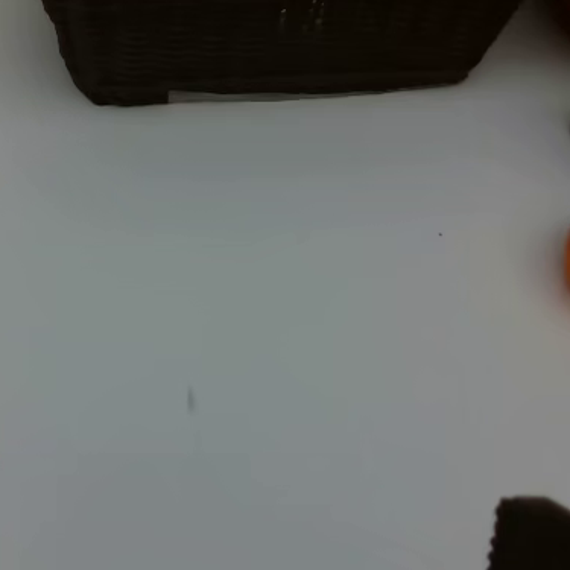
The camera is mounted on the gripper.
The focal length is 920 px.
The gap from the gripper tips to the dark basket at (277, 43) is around 426mm.
